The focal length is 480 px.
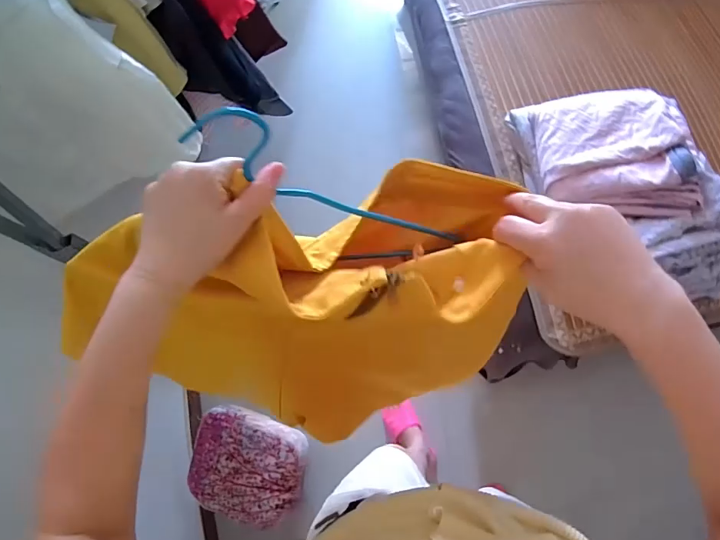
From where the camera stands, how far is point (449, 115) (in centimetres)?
105.0

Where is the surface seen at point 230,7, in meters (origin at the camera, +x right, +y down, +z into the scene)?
(-0.308, -0.610, 0.944)

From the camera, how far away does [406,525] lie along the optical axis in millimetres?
385

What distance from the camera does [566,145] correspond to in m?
0.764

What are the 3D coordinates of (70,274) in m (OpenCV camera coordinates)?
(-0.289, -0.004, 0.410)

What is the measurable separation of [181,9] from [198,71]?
0.516ft

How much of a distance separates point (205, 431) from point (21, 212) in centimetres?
75.7

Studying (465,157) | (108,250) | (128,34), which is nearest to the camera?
(108,250)

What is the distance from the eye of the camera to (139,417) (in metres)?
0.307

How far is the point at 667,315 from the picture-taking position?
0.255m

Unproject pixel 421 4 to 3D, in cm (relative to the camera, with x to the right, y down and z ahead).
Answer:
(15.2, -75.7, 118.4)

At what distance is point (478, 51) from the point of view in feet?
3.471

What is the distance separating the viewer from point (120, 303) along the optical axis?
0.302 meters

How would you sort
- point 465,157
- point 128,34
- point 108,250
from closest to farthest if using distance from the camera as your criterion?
1. point 108,250
2. point 128,34
3. point 465,157

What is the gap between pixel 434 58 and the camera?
111.9 centimetres

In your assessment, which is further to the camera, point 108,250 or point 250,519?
point 250,519

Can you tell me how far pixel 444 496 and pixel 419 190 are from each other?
294mm

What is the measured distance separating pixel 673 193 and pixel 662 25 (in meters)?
0.680

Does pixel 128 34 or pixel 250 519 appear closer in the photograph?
pixel 128 34

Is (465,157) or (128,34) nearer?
(128,34)

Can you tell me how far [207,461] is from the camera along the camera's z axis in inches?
45.24

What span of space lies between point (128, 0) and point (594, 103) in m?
0.889

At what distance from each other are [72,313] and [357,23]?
83.79 inches
